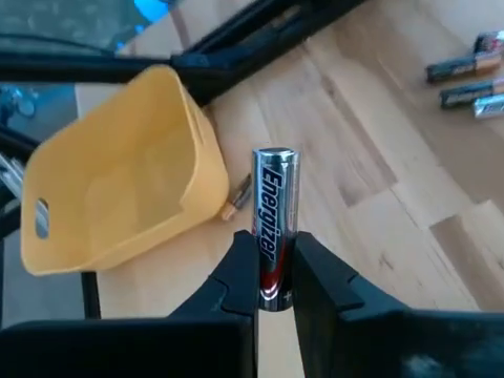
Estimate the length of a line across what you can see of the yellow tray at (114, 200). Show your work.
Actual size: about 15.1 cm
Opposite edges: (79, 119), (145, 251)
Size in the image = sqrt((145 - 79)^2 + (251 - 119)^2) = 148 px
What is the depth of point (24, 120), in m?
2.20
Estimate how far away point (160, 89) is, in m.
0.33
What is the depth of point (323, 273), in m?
0.07
